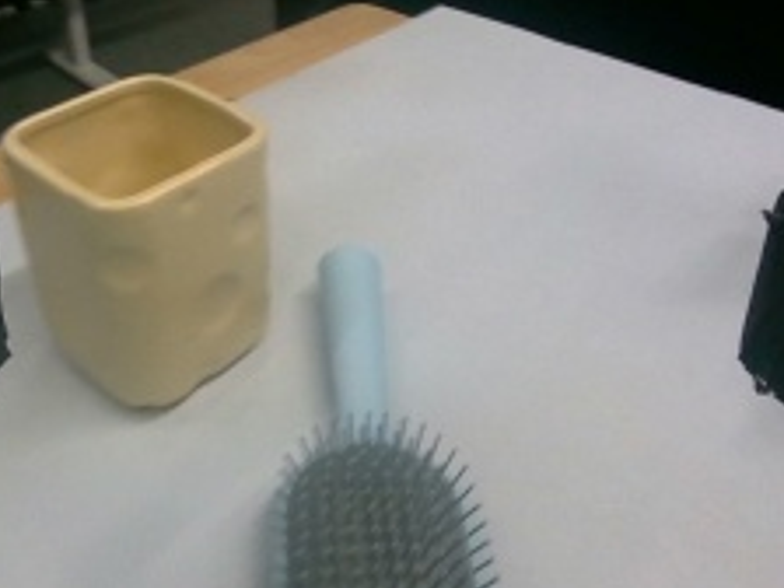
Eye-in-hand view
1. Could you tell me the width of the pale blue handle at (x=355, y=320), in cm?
It's about 2.5 centimeters across.
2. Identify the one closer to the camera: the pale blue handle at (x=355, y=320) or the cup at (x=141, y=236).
That's the cup.
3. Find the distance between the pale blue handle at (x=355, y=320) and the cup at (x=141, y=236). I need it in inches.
approx 4.5 inches
